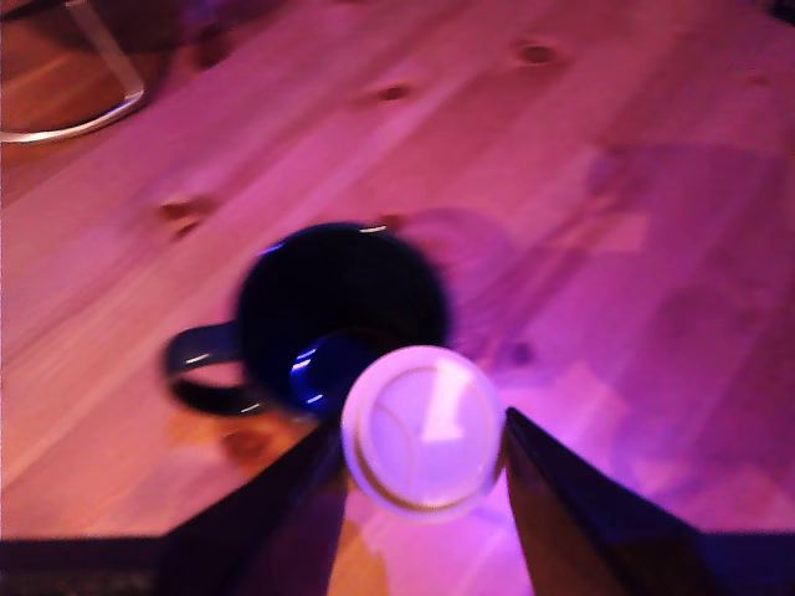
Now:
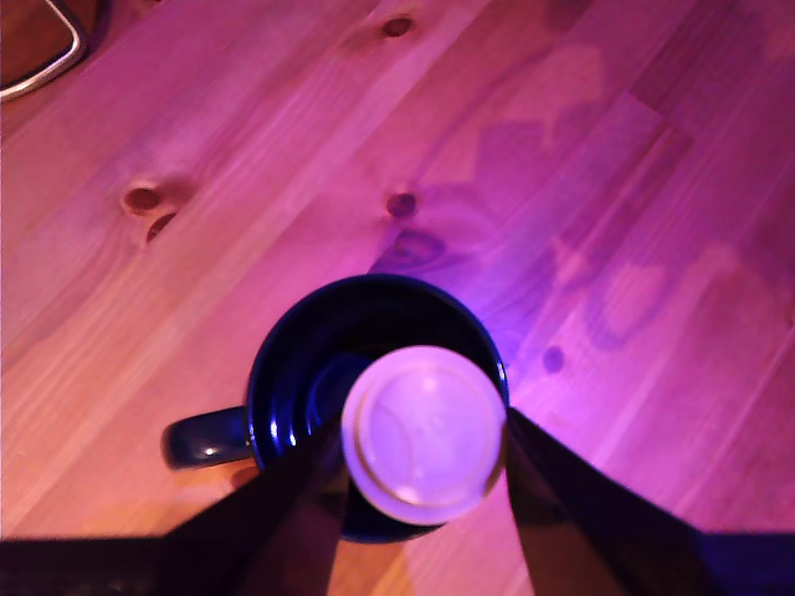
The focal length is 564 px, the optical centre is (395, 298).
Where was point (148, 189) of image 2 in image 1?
[177, 205]
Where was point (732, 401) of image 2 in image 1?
[692, 397]
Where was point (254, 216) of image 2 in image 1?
[264, 228]
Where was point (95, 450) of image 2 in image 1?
[101, 411]
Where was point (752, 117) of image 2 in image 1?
[699, 165]
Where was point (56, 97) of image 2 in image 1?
[113, 135]
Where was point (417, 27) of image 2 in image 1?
[411, 94]
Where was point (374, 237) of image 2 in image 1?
hidden
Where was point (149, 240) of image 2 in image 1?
[173, 243]
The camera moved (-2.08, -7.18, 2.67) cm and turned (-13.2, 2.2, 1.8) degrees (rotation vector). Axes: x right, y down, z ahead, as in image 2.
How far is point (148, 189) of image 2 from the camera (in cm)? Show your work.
In image 1: (177, 205)
Lens distortion: small
Without the rotation = (177, 205) rotated by (13.2, -2.2, -1.8) degrees = (131, 69)
Shift in y = 69 - 189 = -120 px
Pixels from centre = 69 - 298 = -229 px
Depth = (focal length × move down - pixels from centre × move ahead) / shift = (564 × (-7.18) - (-229) × 2.67) / (-120) = (-4049.52 - (-611.43)) / (-120) = -3438.09 / (-120) = 28.7 cm
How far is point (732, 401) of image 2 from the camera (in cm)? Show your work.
In image 1: (692, 397)
Lens distortion: small
Without the rotation = (692, 397) rotated by (13.2, -2.2, -1.8) degrees = (662, 257)
Shift in y = 257 - 401 = -144 px
Pixels from centre = 257 - 298 = -41 px
Depth = (focal length × move down - pixels from centre × move ahead) / shift = (564 × (-7.18) - (-41) × 2.67) / (-144) = (-4049.52 - (-109.47)) / (-144) = -3940.05 / (-144) = 27.4 cm
